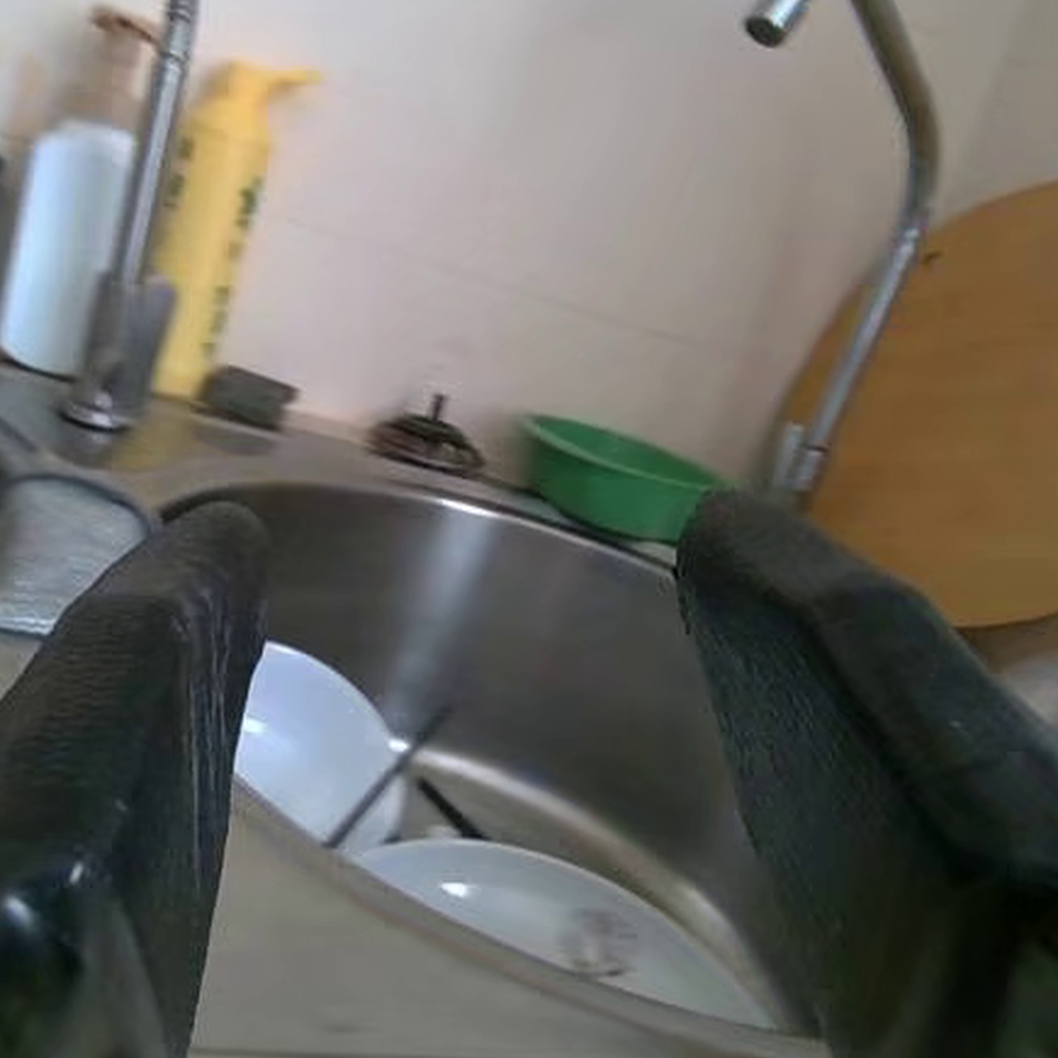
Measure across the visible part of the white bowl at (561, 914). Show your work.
Physical span ≈ 17.0 cm
Edges: (393, 844), (745, 991)
Apparent span = √((745 - 393)² + (991 - 844)²) = 381 px
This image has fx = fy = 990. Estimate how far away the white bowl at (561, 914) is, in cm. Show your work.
Depth = focal length × physical span / apparent span = 990 × 17.0 / 381 = 44.2 cm
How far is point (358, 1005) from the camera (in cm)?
17.6
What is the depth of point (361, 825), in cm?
46.7
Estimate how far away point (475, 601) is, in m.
0.56
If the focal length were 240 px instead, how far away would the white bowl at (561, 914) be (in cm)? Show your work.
Depth = focal length × physical span / apparent span = 240 × 17.0 / 381 = 10.7 cm
